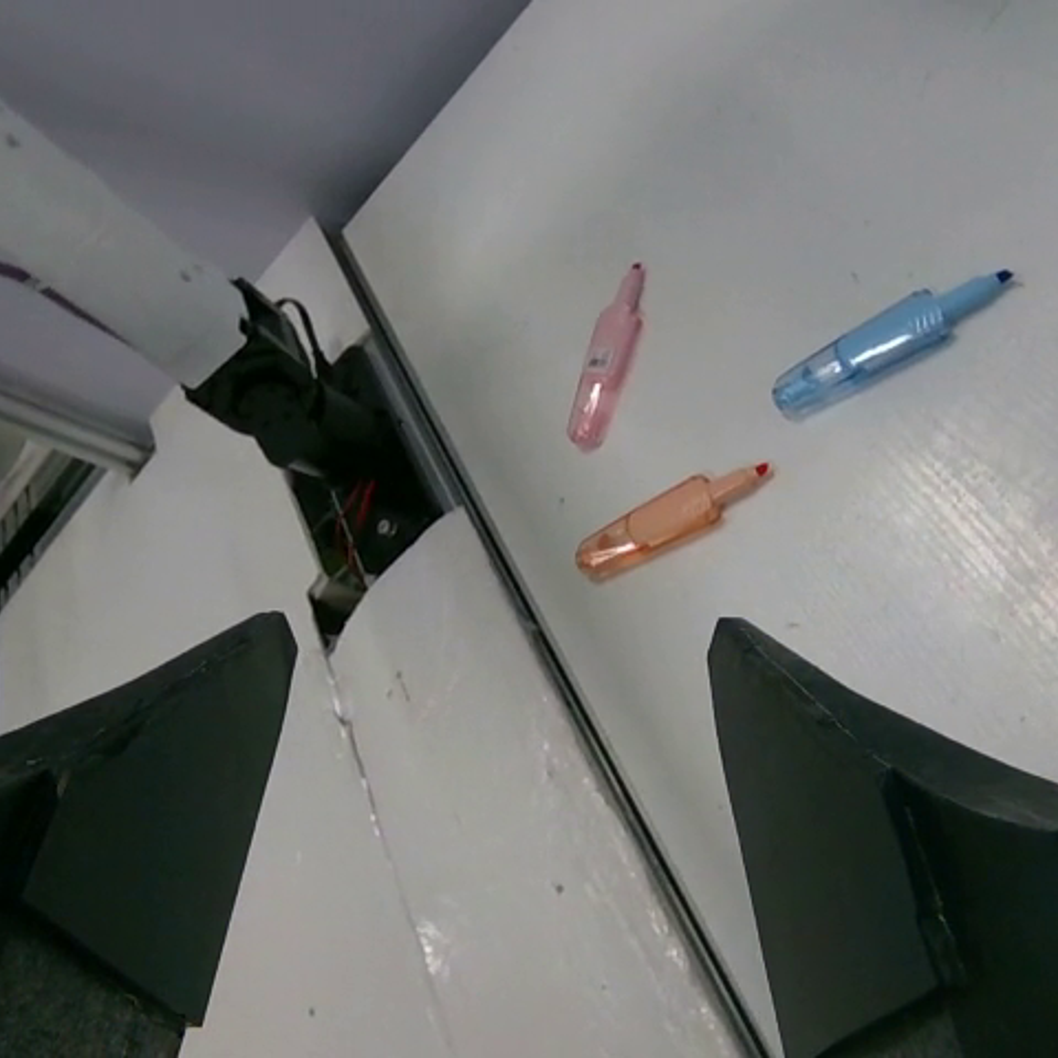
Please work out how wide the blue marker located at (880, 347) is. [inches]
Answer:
1.0 inches or so.
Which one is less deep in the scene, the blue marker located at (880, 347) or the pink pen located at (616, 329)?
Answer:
The blue marker is nearer the lens.
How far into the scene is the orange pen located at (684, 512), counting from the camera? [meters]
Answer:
That's 0.437 meters.
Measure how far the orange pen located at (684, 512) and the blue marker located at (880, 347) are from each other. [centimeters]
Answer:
That's roughly 12.0 centimeters.
